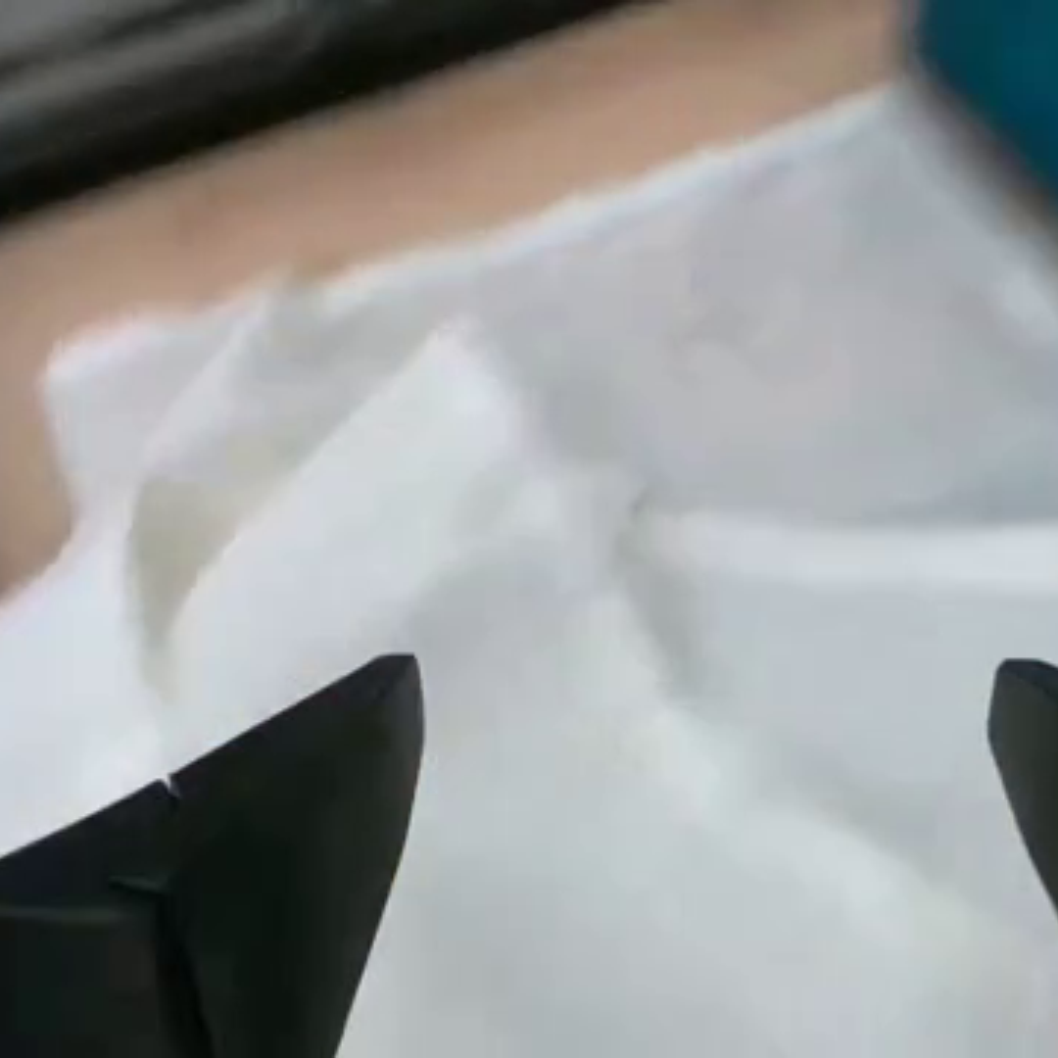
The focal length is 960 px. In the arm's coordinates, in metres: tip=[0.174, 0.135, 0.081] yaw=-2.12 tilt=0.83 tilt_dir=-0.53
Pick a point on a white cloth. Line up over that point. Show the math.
White cloth: pixel (715, 456)
Going straight down, the gripper lands at: (697, 852)
Offset right in the picture ≈ 0.008 m
Offset up in the picture ≈ 0.093 m
Picture right, in the arm's axes = (cos(yaw), sin(yaw)) = (cos(-2.12), sin(-2.12)) = (-0.522, -0.853)
Picture up, in the arm's axes = (-sin(yaw), cos(yaw)) = (0.853, -0.522)
Move = offset right · picture right + offset up · picture up = 0.008 · (-0.522, -0.853) + 0.093 · (0.853, -0.522) = (0.075, -0.055) m
Goal = tip + move = (0.174, 0.135) + (0.075, -0.055) = (0.249, 0.080) m
Distance to move = √(0.075² + (-0.055)²) = 0.093 m
Lined up to begin with (within 0.02 m)? 0.093 ≥ 0.02, so no
